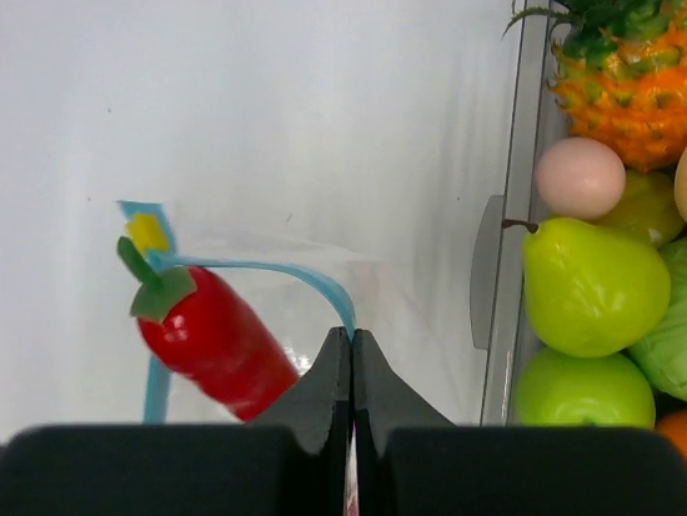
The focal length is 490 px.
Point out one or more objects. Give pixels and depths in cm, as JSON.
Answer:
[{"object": "pineapple", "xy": [633, 60], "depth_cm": 25.6}, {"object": "pear", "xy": [590, 286], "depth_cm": 23.8}, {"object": "pepper", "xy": [209, 335], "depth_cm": 15.0}, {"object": "zipper strip", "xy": [320, 284], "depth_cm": 40.6}]

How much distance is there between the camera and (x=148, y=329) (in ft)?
0.489

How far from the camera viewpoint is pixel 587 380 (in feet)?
0.881

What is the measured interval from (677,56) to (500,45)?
154 millimetres

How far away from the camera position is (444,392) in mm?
363

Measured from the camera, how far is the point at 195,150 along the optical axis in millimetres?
461

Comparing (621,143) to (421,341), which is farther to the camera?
(421,341)

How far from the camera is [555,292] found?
247mm

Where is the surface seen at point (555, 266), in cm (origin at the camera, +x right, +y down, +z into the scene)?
(10.6, 0.4, 24.1)

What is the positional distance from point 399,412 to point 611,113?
264 millimetres

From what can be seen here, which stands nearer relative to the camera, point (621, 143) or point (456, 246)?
point (621, 143)

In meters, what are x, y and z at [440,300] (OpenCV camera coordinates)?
(0.074, 0.033, 0.373)

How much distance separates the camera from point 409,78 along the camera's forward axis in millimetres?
402

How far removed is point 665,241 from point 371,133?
22.8cm

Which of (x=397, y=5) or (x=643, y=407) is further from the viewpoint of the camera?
(x=397, y=5)

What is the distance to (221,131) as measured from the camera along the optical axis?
45.4cm

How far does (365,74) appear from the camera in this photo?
1.361 feet

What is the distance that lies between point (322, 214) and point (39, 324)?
1.039ft
